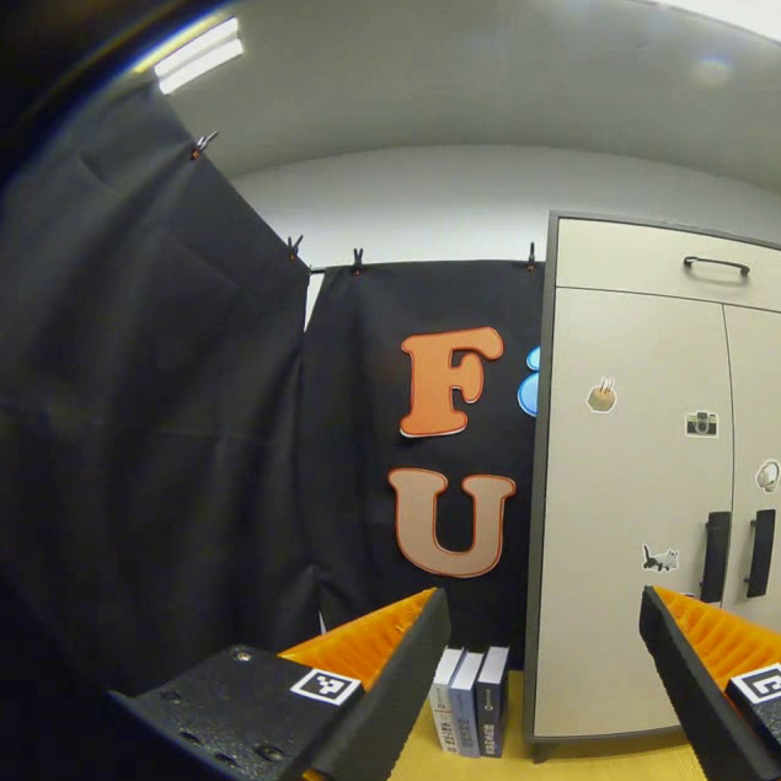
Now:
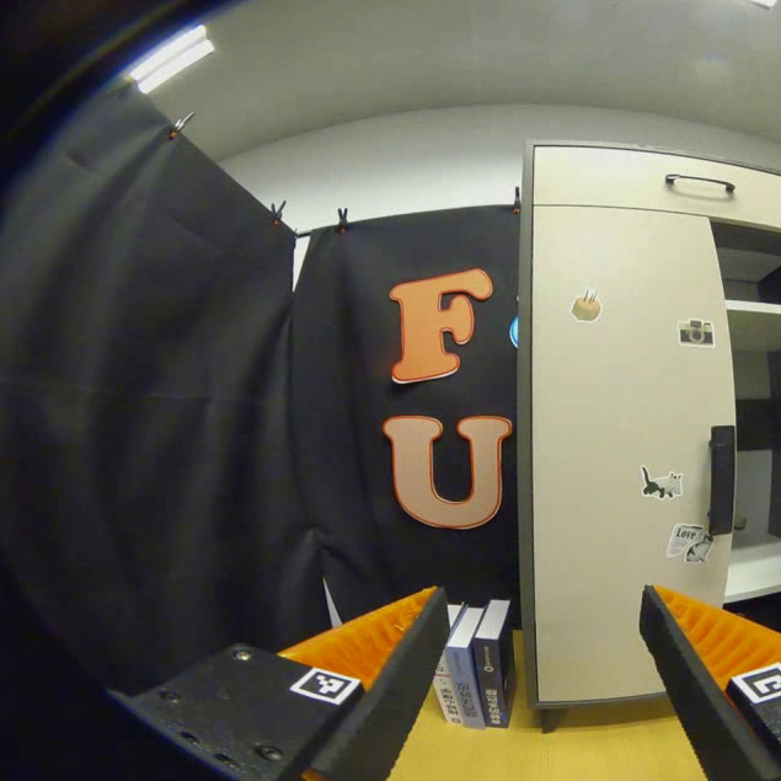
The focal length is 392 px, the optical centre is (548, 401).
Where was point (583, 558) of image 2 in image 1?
[585, 622]
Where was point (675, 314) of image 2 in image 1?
[684, 405]
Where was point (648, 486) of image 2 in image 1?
[648, 561]
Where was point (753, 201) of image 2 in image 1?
[765, 285]
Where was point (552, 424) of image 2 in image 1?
[564, 501]
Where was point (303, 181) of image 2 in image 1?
[318, 212]
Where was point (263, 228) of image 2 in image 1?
[279, 262]
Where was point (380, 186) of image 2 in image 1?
[397, 226]
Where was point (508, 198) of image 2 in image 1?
[523, 254]
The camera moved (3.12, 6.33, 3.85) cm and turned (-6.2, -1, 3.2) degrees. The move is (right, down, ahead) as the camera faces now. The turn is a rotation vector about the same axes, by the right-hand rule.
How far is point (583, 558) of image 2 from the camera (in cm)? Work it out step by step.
Same point in image 1: (585, 622)
Lens distortion: too large to triangulate
Estimated depth ≈ 42.9 cm
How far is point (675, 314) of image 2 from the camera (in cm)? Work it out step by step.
Same point in image 1: (684, 405)
Lens distortion: too large to triangulate
Estimated depth ≈ 46.2 cm
